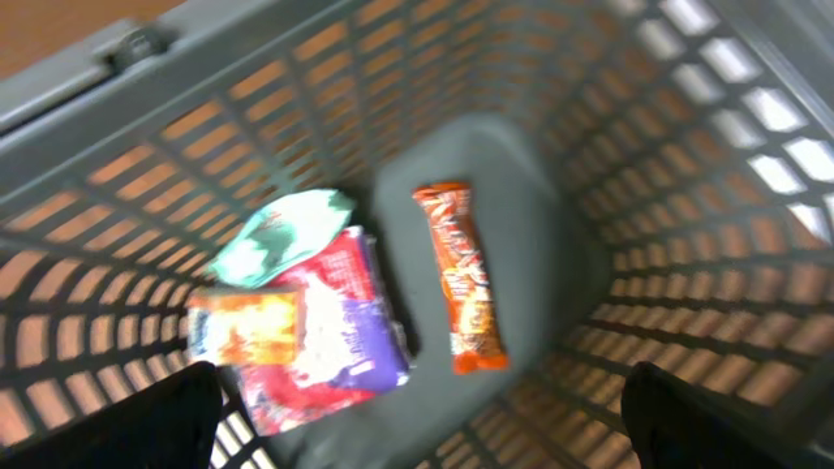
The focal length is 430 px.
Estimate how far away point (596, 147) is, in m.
0.352
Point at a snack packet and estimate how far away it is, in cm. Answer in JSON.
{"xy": [478, 353], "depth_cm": 36.7}
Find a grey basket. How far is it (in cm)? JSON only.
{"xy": [627, 115], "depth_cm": 30.5}
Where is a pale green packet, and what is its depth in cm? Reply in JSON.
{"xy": [293, 227], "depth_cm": 34.4}
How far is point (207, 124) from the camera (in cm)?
20.6
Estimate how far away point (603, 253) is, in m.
0.409
